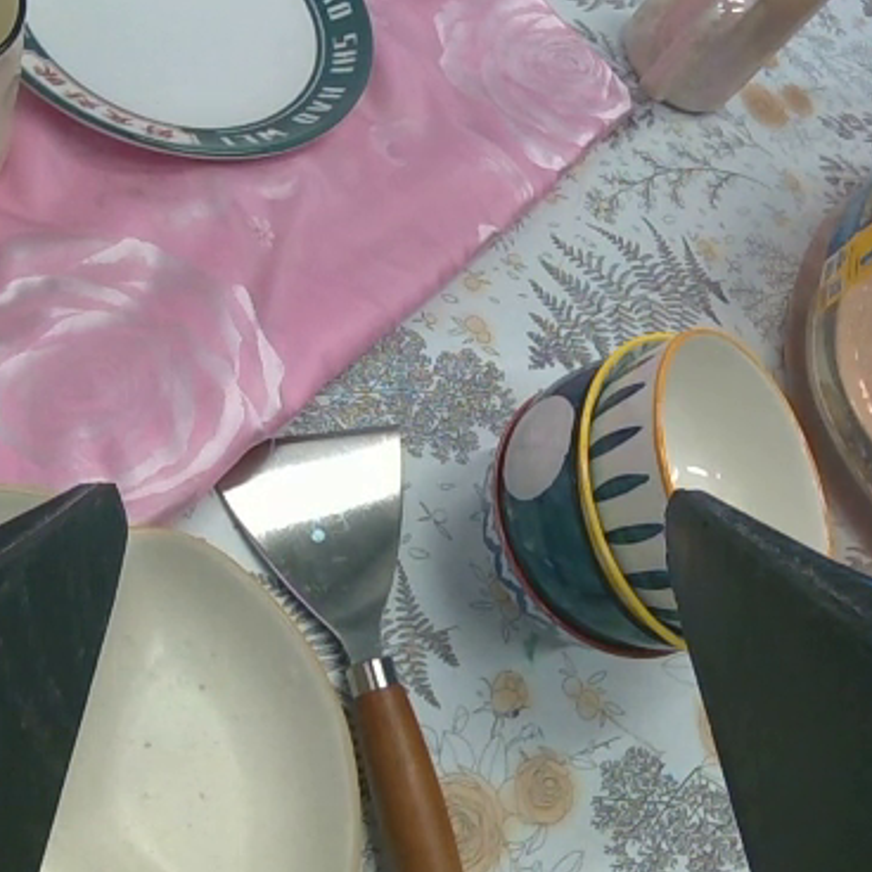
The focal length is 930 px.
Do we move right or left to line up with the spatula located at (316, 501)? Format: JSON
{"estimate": "left"}

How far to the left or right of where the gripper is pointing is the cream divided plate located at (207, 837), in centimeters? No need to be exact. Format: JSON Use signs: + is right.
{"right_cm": -6}

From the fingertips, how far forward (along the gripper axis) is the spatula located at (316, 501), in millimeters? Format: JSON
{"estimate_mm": 131}

